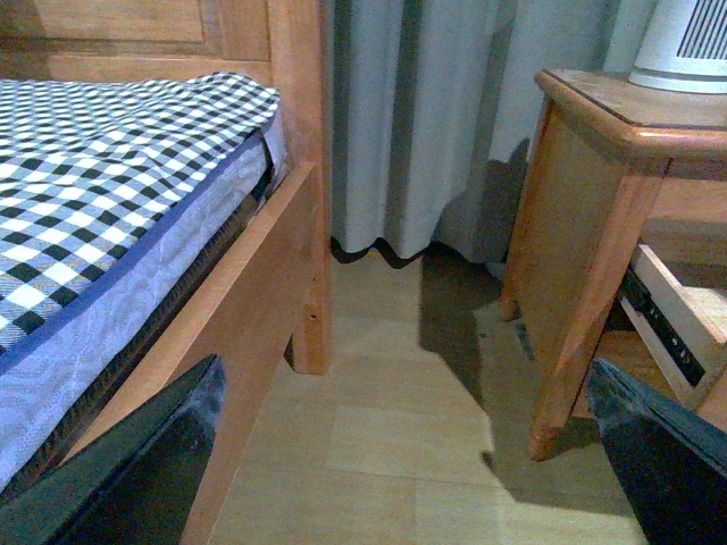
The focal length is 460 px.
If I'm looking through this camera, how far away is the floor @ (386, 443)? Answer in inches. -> Approx. 26.9 inches.
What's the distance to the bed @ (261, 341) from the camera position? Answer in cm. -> Approx. 39.5 centimetres.
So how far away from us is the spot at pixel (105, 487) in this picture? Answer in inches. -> Approx. 2.5 inches.
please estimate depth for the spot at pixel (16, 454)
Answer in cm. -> Approx. 18.3 centimetres.
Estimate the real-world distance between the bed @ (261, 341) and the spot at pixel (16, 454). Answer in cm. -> Approx. 21.9 centimetres.
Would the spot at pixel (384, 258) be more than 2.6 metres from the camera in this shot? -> No.
